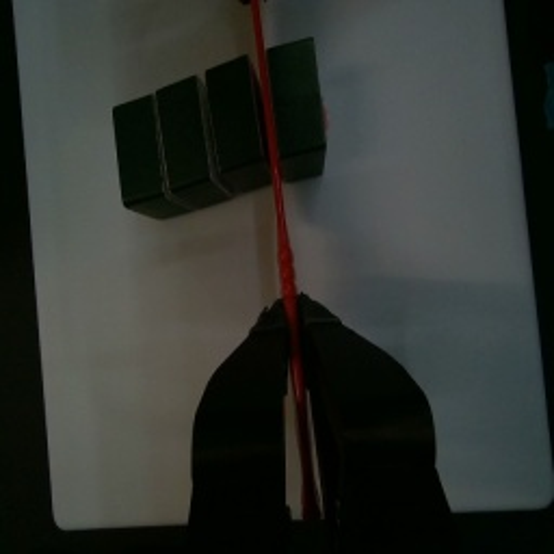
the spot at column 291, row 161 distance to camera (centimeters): 14
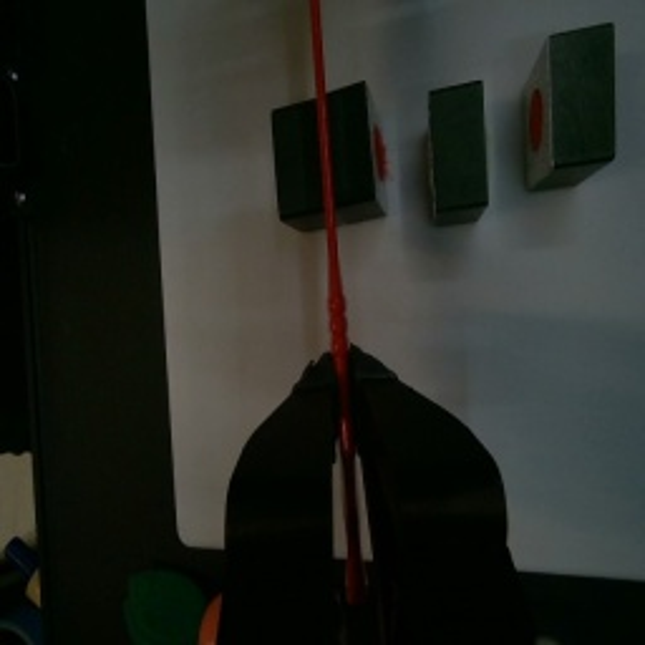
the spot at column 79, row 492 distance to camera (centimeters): 26
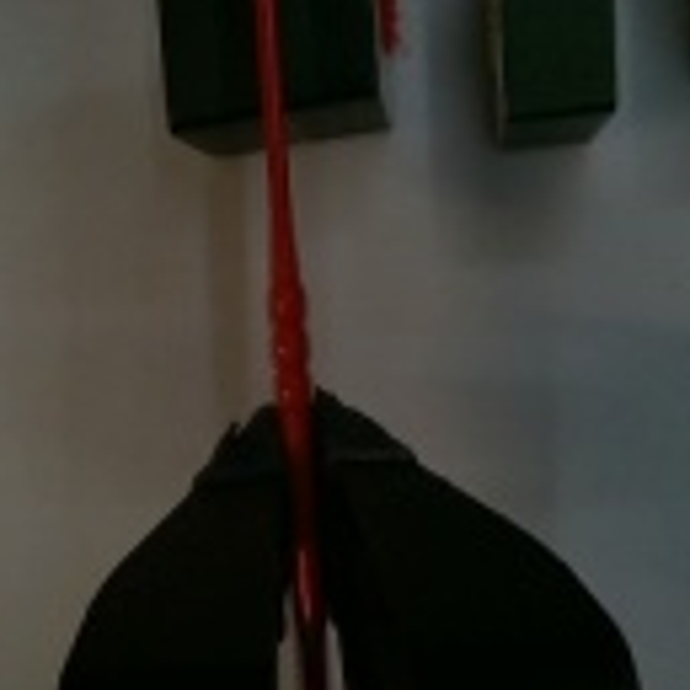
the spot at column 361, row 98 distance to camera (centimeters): 17
